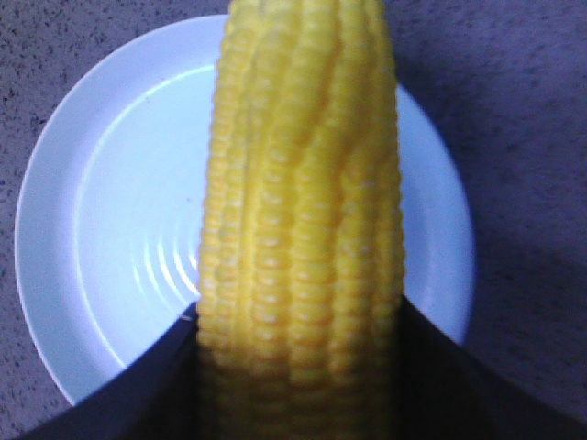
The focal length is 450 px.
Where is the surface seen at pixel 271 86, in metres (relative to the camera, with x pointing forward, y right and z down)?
(0.091, -0.004, -0.025)

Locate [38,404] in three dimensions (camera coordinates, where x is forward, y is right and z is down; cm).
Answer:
(21.0, -11.6, 9.0)

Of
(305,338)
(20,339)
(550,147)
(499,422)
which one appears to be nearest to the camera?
(499,422)

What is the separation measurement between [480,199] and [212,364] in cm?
13.9

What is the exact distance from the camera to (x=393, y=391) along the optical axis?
0.073 meters

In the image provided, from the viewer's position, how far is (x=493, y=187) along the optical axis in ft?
0.608

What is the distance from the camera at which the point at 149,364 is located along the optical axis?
0.080 meters

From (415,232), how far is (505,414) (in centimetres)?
11.5

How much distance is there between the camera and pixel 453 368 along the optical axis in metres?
0.079

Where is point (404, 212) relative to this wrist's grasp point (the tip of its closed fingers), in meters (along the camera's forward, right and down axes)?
(0.062, 0.042, -0.031)

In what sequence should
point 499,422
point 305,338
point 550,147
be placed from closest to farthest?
point 499,422
point 305,338
point 550,147

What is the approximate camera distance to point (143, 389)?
0.072 m

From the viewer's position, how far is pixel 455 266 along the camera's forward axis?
16.8 cm

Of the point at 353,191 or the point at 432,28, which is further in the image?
the point at 432,28

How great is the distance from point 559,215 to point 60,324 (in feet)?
0.691

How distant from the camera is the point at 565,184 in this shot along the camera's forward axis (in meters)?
0.181

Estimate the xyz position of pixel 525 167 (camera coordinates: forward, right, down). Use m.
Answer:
(0.184, 0.095, -0.017)

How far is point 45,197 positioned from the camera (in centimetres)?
19.9

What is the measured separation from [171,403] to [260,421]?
2.1 cm

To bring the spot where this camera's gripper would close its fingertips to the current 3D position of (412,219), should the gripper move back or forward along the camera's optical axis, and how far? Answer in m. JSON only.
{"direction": "forward", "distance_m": 0.060}

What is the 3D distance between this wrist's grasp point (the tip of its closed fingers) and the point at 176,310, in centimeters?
10.0

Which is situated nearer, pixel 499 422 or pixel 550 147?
pixel 499 422

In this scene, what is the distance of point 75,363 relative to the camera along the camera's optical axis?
19.1 centimetres

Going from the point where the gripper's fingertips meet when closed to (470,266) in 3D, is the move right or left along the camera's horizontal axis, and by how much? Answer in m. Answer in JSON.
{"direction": "right", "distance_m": 0.063}

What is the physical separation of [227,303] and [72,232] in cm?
14.4

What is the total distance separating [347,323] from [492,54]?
15.2 cm

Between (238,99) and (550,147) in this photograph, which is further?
(550,147)
